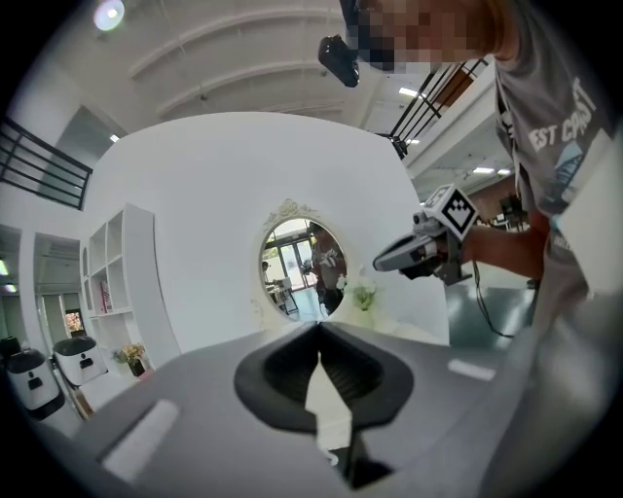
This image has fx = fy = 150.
Estimate how far from the lens the spot at pixel (336, 315) is. (in centimetres)
Roughly 74.0 cm
Give me the range from the camera to the spot at pixel (292, 273). (in centimetres)
Roughly 78.4 cm
The spot at pixel (412, 160) or the spot at pixel (412, 206): which one is nearer the camera?
The spot at pixel (412, 206)
